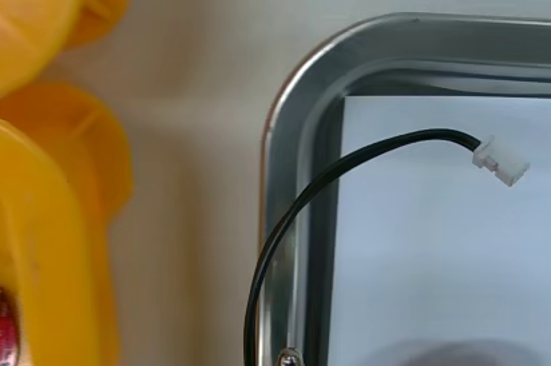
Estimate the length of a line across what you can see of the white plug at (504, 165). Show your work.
Physical size: about 1.8 cm
Edges: (478, 147), (520, 176)
Size in the image = sqrt((520 - 478)^2 + (176 - 147)^2) = 51 px
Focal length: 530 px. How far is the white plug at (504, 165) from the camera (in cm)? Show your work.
Distance from the camera = focal length * physical size / size in the image = 530 * 1.8 / 51 = 18.7 cm
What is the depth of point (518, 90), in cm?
16.8
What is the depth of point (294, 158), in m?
0.15
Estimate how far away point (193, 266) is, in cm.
19.0
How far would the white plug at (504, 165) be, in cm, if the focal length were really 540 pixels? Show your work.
Distance from the camera = focal length * physical size / size in the image = 540 * 1.8 / 51 = 19.1 cm
